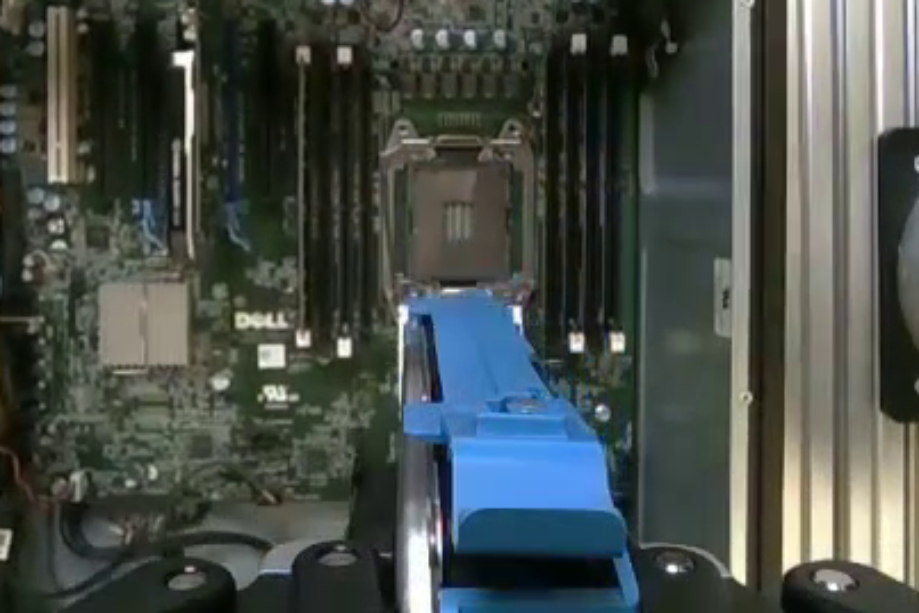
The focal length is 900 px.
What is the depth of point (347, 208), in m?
0.452
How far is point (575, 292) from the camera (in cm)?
45.6
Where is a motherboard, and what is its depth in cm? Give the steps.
Location: (274, 137)
Opposite edges: (21, 225), (635, 187)
Size in pixels = sqrt((635 - 21)**2 + (225 - 187)**2) = 615 px
Real size ~ 31.2 cm
Distance from the camera = focal length * real size / size in pixels = 900 * 31.2 / 615 = 45.7 cm
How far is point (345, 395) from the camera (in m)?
0.457
